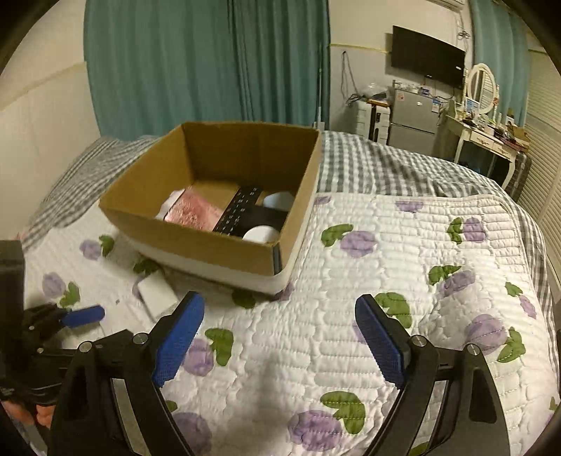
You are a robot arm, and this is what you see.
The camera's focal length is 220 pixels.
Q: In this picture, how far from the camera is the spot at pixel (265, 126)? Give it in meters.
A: ~0.262m
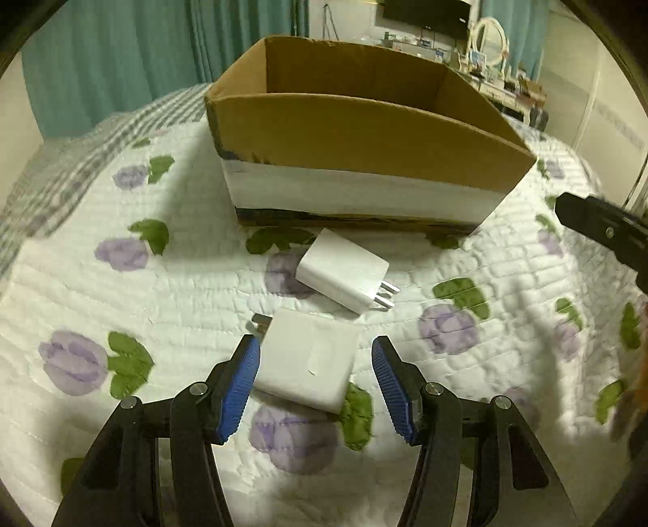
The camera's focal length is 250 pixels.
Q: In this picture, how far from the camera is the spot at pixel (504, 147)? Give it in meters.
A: ~0.106m
